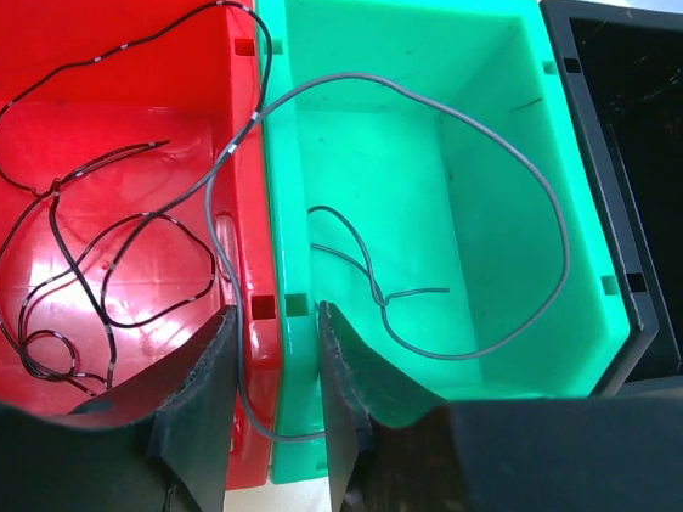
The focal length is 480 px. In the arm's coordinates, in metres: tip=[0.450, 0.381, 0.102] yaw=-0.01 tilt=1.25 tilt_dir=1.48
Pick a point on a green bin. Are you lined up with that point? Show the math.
Green bin: pixel (449, 213)
Where the gripper would land, going straight down: (279, 315)
Offset right in the picture ≈ 0.100 m
Offset up in the picture ≈ 0.072 m
Picture right, in the arm's axes = (cos(yaw), sin(yaw)) = (cos(-0.01), sin(-0.01)) = (1.000, -0.010)
Picture up, in the arm's axes = (-sin(yaw), cos(yaw)) = (0.010, 1.000)
Move = offset right × picture right + offset up × picture up = 0.100 × (1.000, -0.010) + 0.072 × (0.010, 1.000) = (0.101, 0.071) m
Goal = tip + move = (0.450, 0.381) + (0.101, 0.071) = (0.551, 0.452) m
Distance to move = √(0.101² + 0.071²) = 0.123 m
Lined up (within 0.02 m)? 0.123 ≥ 0.02, so no
